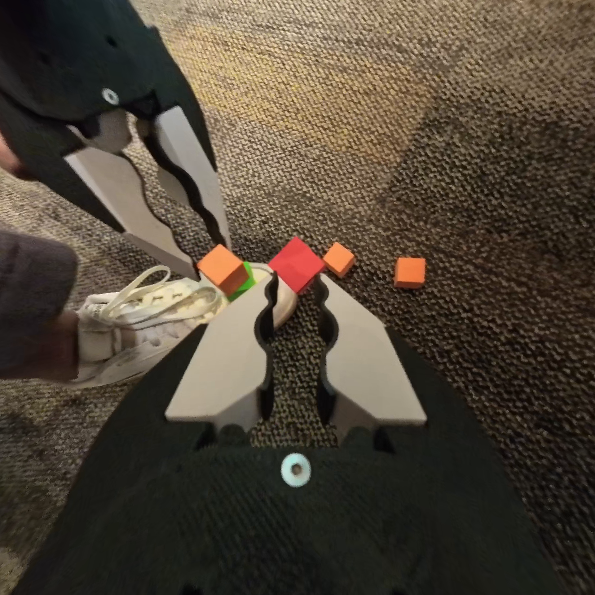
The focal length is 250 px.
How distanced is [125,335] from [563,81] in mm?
533

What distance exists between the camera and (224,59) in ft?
1.31

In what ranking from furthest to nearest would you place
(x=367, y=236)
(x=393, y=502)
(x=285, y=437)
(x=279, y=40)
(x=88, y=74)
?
(x=279, y=40), (x=367, y=236), (x=285, y=437), (x=88, y=74), (x=393, y=502)

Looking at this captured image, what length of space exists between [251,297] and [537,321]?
0.29 metres

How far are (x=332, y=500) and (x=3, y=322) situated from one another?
14.7cm

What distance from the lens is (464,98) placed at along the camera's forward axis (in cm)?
30.0

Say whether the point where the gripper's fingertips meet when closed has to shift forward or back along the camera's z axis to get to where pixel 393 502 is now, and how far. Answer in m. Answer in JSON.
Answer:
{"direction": "back", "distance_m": 0.107}

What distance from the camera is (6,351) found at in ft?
0.37

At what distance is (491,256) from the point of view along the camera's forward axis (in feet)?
0.86

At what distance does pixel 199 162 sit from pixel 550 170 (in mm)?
350

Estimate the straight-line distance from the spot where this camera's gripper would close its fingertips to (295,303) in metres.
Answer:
0.13

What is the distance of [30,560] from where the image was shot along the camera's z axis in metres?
0.32

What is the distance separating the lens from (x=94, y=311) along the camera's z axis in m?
0.23

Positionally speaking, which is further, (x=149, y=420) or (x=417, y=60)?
(x=417, y=60)

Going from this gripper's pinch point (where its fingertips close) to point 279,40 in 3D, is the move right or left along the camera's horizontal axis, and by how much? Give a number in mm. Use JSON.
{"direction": "left", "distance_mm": 28}

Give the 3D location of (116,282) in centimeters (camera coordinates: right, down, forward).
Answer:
(-26.7, -2.3, 36.8)

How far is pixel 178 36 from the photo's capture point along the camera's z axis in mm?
434

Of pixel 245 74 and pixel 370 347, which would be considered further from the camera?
pixel 245 74

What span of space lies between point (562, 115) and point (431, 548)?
0.43 m

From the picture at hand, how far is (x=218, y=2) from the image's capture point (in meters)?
0.43

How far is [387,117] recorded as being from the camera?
0.32 metres

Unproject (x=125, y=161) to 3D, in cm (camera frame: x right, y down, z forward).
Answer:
(-9.3, -7.4, 13.5)

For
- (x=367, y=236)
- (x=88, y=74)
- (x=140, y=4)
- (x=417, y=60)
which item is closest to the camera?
(x=88, y=74)

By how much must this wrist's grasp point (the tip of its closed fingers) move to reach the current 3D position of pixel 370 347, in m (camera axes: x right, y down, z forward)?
(0.025, 0.031, -0.068)

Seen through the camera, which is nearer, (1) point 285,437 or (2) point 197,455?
(2) point 197,455

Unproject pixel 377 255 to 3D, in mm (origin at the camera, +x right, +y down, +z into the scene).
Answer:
(93, -49, 291)

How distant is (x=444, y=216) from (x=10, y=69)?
1.095ft
